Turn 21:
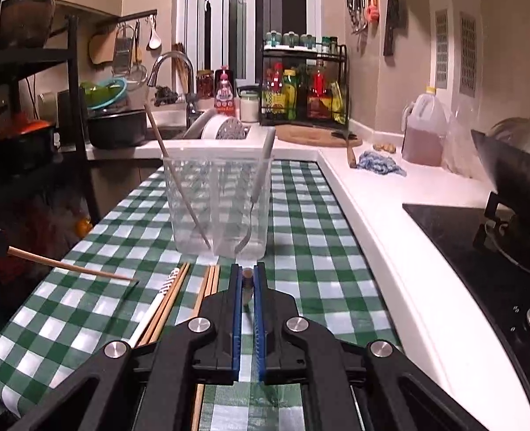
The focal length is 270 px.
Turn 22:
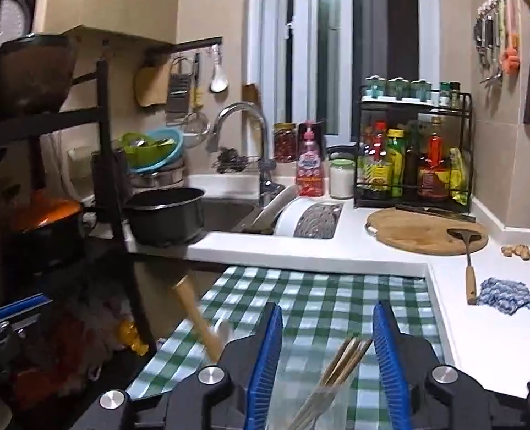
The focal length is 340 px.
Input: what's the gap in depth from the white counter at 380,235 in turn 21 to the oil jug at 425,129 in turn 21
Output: 32.7 cm
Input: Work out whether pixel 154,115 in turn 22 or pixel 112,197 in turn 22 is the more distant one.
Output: Pixel 154,115 in turn 22
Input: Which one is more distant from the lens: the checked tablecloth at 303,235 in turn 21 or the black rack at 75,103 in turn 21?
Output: The black rack
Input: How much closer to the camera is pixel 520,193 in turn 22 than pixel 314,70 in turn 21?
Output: 47.7 cm
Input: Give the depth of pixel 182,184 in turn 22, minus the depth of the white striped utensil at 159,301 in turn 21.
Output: 108.3 cm
